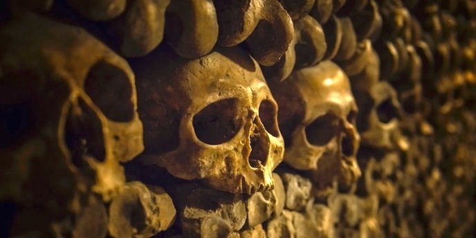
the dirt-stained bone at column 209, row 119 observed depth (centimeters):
79.2
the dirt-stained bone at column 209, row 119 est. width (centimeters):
12.2
